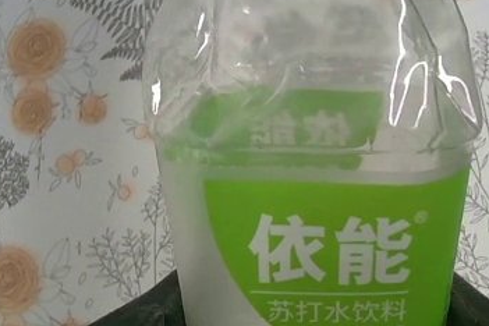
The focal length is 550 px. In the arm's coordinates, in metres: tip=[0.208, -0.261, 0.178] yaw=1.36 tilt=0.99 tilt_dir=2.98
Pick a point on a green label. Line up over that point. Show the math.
Green label: at (342, 264)
Spot straight below the gripper: (318, 263)
Offset right in the image ≈ 0.009 m
Offset up in the image ≈ 0.000 m
Image right, in the arm's axes = (cos(yaw), sin(yaw)) = (cos(1.36), sin(1.36)) = (0.209, 0.978)
Image up, in the arm's axes = (-sin(yaw), cos(yaw)) = (-0.978, 0.209)
Move = offset right * image right + offset up * image up = 0.009 * (0.209, 0.978) + 0.000 * (-0.978, 0.209) = (0.002, 0.009) m
Goal = tip + move = (0.208, -0.261) + (0.002, 0.009) = (0.210, -0.252) m
Distance to move = sqrt(0.002^2 + 0.009^2) = 0.009 m
Lined up to begin with (within 0.02 m)? 0.009 < 0.02, so yes
